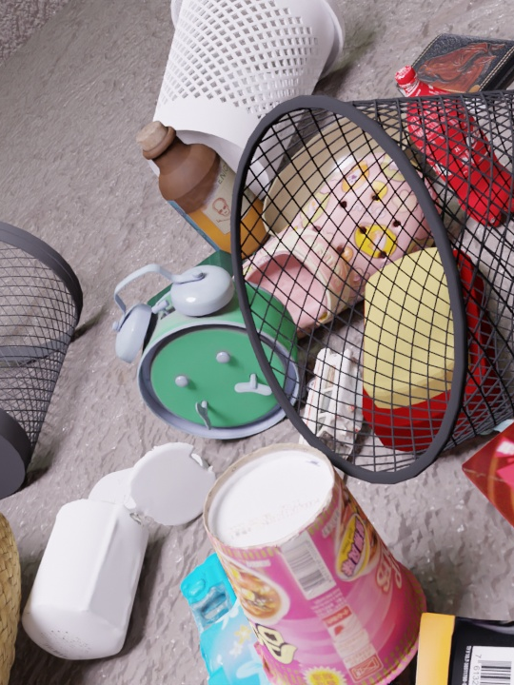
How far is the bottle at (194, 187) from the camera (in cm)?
85.0
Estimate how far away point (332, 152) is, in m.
0.744
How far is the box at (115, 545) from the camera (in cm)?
64.9
